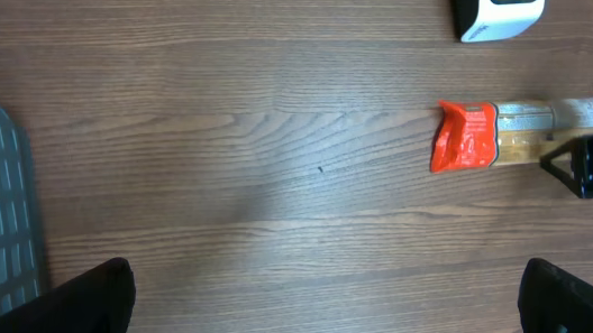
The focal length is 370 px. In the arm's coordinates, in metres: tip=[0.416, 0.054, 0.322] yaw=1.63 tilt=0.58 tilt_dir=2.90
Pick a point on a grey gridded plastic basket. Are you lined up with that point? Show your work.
Grey gridded plastic basket: pixel (1, 262)
Spot straight below the gripper: (262, 206)
Error right in the picture ≈ -0.206 m
Error up in the picture ≈ -0.038 m
Picture right, in the arm's axes = (cos(yaw), sin(yaw)) = (cos(1.63), sin(1.63)) = (-0.059, 0.998)
Picture up, in the arm's axes = (-sin(yaw), cos(yaw)) = (-0.998, -0.059)
Move = error right · picture right + error up · picture up = -0.206 · (-0.059, 0.998) + (-0.038) · (-0.998, -0.059) = (0.050, -0.203) m
Target = tip + move = (0.416, 0.054) + (0.050, -0.203) = (0.466, -0.149) m
Length of the move = √(0.050² + (-0.203)²) = 0.209 m
Lined up (within 0.02 m)? 0.209 ≥ 0.02, so no
